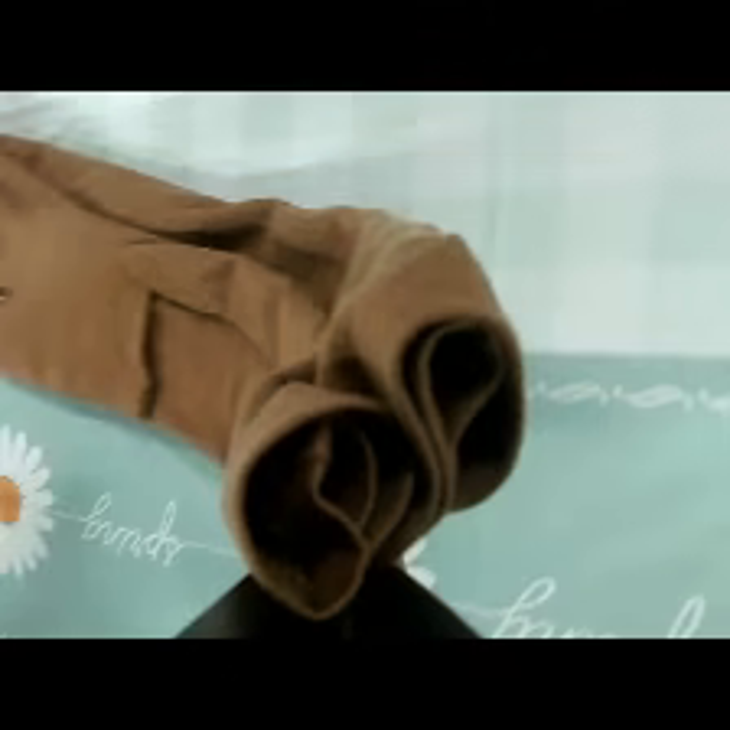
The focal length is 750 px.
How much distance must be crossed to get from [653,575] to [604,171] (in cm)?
18.5

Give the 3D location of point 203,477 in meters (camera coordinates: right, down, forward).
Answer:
(-0.074, 0.047, 0.486)

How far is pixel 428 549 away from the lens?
15.75 inches

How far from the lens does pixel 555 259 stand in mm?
356

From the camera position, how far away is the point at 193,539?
1.625 ft

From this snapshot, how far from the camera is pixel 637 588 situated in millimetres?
341

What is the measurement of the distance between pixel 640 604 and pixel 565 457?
7.3 centimetres

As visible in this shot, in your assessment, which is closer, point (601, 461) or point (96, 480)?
point (601, 461)

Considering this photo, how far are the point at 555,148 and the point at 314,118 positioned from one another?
14.0 centimetres

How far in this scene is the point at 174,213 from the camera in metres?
0.441

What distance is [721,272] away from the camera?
1.043 feet

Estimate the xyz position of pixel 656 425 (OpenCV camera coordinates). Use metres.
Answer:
(0.152, 0.009, 0.336)

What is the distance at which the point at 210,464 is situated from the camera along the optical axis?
47.6 cm

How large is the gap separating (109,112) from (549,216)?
1.034 ft

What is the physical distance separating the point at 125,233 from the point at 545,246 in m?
0.248

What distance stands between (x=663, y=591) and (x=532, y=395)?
0.346 feet

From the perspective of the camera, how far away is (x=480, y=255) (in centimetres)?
37.8

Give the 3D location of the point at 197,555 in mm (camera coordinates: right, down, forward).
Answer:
(-79, 99, 494)

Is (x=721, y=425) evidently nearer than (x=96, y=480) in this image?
Yes

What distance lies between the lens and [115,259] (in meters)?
0.455

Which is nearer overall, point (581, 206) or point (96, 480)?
point (581, 206)
